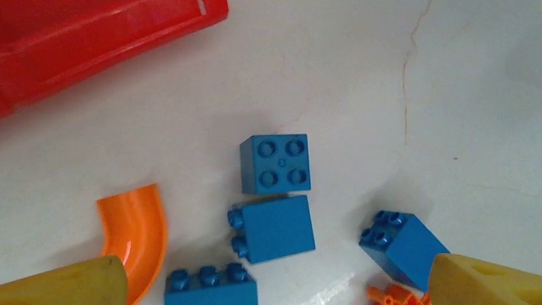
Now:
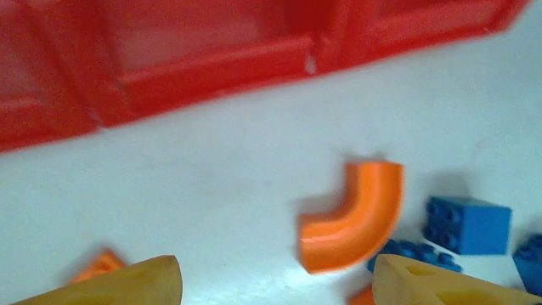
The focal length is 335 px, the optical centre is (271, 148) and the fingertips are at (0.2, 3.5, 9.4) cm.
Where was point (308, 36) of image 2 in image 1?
out of view
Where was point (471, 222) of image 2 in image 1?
[254, 223]
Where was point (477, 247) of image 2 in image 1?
[272, 250]
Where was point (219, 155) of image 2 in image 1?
out of view
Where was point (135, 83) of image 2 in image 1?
out of view
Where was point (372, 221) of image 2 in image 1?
[146, 254]
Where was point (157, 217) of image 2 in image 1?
out of view
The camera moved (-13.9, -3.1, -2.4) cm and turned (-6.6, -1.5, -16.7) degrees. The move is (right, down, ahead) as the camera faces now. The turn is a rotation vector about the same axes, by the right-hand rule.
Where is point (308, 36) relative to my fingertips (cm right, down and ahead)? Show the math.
In image 1: out of view, so can't triangulate
Estimated depth ≈ 15.8 cm
Right of the camera = (x − centre x) × depth / focal length = (308 − 271) × 15.8 / 335 = 1.7 cm
Down from the camera = (y − centre y) × depth / focal length = (36 − 148) × 15.8 / 335 = -5.3 cm
Offset = (right, down, depth) − fingertips = (1.7, -5.3, 15.8) − (0.2, 3.5, 9.4) = (1.5, -8.8, 6.4) cm
If I closed now, would that point be between the fingertips? no
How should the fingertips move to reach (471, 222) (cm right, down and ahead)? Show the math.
In image 1: (254, 223)
Lens distortion: small
Corrected for the turn = (254, 223) rotated by (6.6, 1.5, 16.7) degrees = (248, 177)
Parallax in x = 248 − 471 = -223 px
Pixels from centre = 248 − 271 = -23 px
Depth = (focal length × move right − pixels from centre × move ahead) / parallax = (335 × (-13.9) − (-23) × (-2.4)) / (-223) = (-4656.5 − 55.2) / (-223) = -4711.7 / (-223) = 21.1 cm
Right of the camera ≈ 12.7 cm
Down from the camera ≈ 4.8 cm
Offset = (right, down, depth) − fingertips = (12.7, 4.8, 21.1) − (0.2, 3.5, 9.4) = (12.5, 1.3, 11.7) cm
If I closed now, would that point be between the fingertips? no
